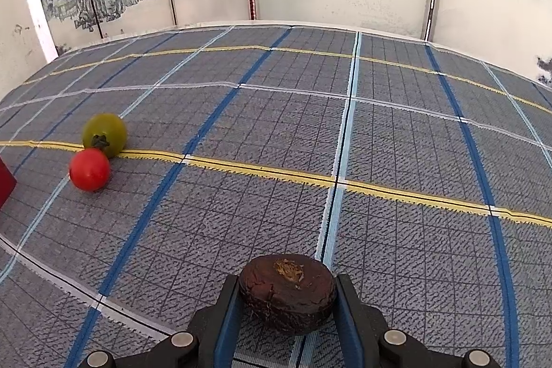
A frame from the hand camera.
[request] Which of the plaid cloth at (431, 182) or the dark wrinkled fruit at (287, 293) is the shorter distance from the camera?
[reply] dark wrinkled fruit
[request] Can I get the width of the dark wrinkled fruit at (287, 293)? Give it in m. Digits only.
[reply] 0.034
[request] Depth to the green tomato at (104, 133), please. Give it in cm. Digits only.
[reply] 17.3
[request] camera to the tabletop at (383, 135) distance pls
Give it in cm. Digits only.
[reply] 19.8
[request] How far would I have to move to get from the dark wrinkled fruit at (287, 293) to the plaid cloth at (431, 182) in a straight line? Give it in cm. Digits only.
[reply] 12.3
